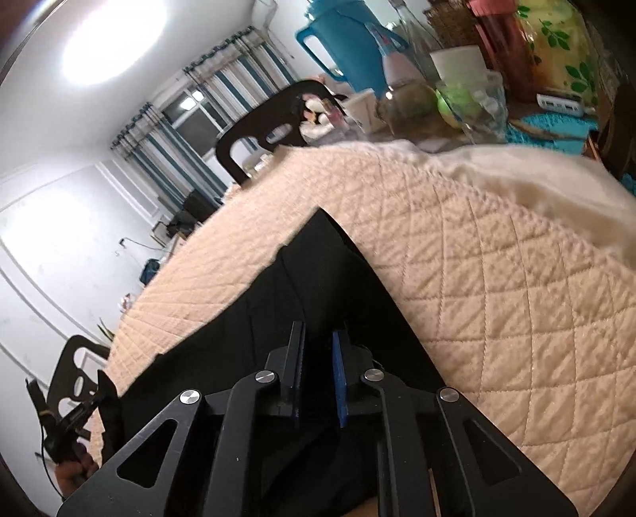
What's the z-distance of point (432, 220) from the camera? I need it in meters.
0.18 m.
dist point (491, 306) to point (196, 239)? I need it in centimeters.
67 cm.
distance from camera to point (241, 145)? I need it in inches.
146 in.
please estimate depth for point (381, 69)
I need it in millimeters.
358 mm.
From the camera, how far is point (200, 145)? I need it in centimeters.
352 cm.
